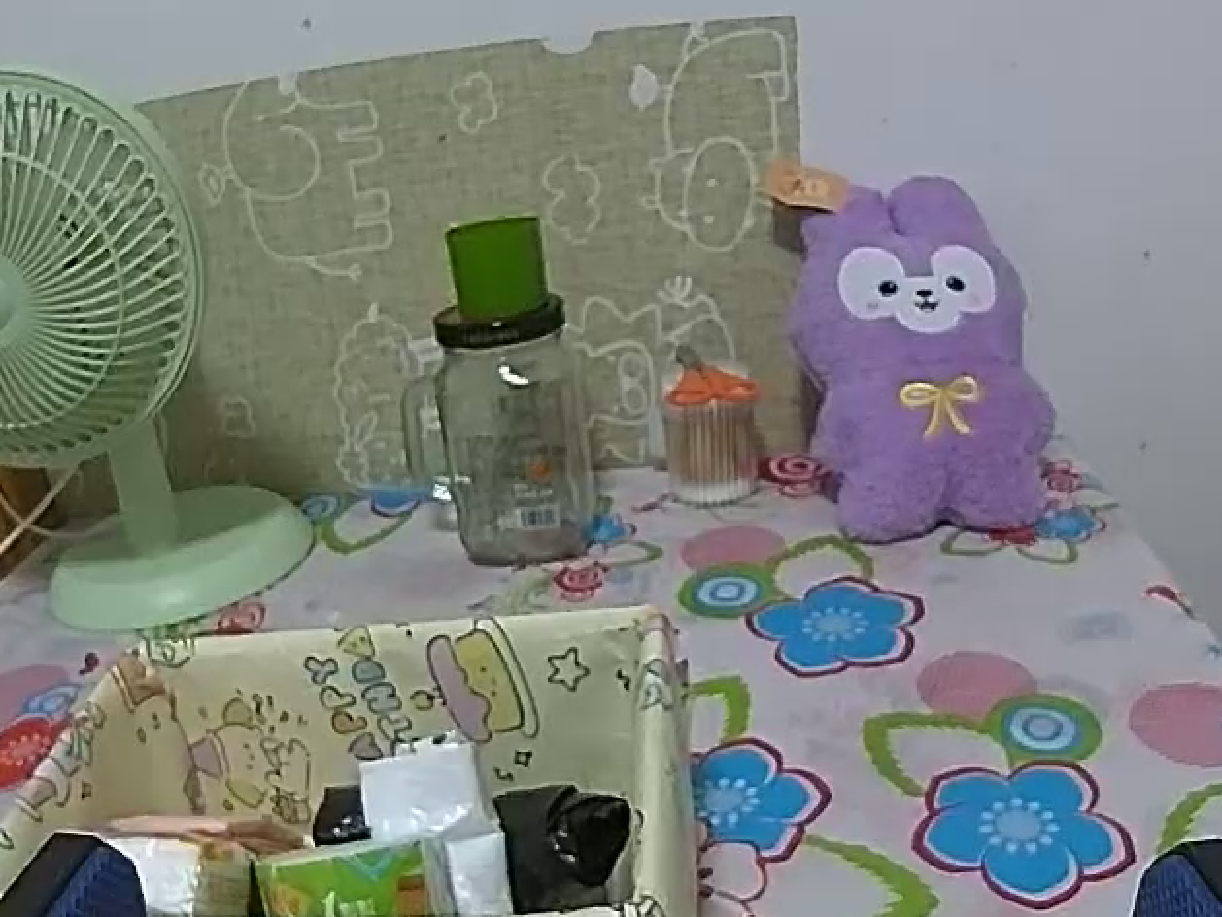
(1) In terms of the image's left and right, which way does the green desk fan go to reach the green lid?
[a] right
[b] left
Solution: a
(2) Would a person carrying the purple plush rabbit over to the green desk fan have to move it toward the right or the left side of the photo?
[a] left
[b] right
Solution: a
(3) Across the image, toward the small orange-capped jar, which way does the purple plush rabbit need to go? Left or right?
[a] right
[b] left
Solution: b
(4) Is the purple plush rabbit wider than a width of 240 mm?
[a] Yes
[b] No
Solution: b
